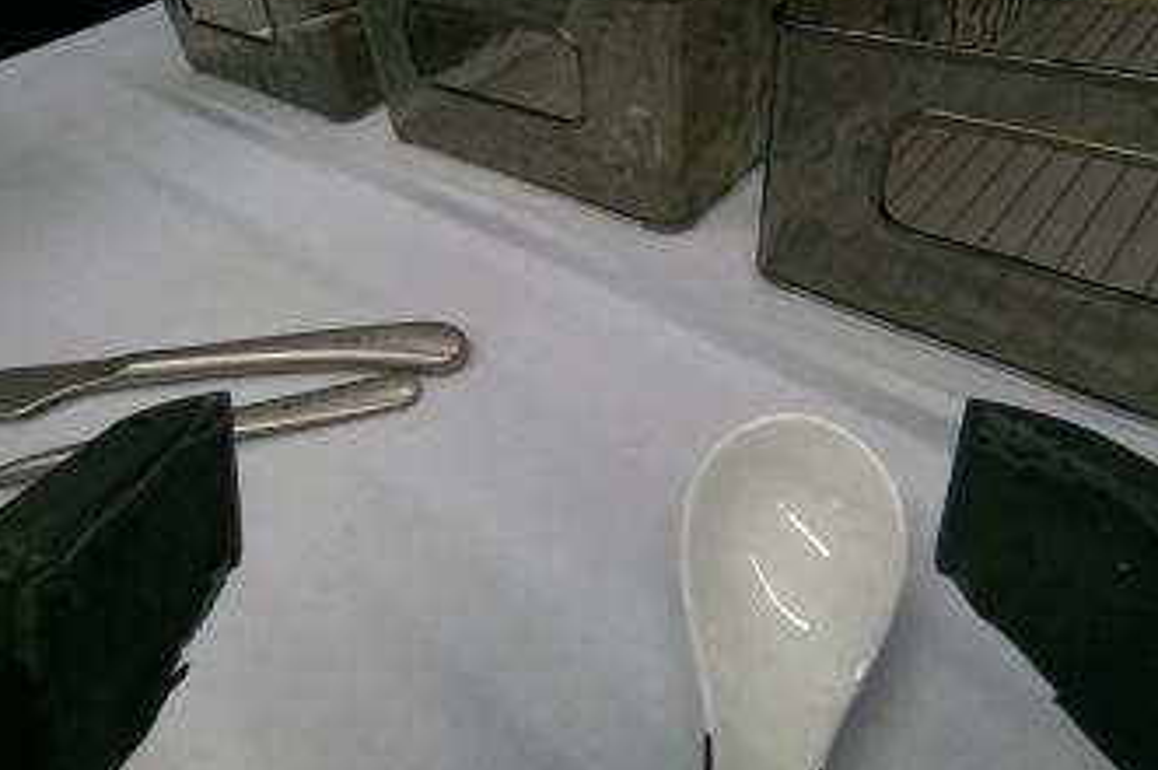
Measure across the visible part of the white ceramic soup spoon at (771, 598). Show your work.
True size ≈ 3.9 cm
Edge pixels: (683, 598), (900, 598)
Size in the image = 900 - 683 = 217 px
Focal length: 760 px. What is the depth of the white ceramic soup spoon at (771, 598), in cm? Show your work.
Depth = focal length × true size / size in the image = 760 × 3.9 / 217 = 13.7 cm
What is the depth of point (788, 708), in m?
0.129
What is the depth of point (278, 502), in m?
0.195
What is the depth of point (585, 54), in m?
0.227
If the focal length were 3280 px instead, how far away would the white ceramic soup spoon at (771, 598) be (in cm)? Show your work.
Depth = focal length × true size / size in the image = 3280 × 3.9 / 217 = 58.9 cm
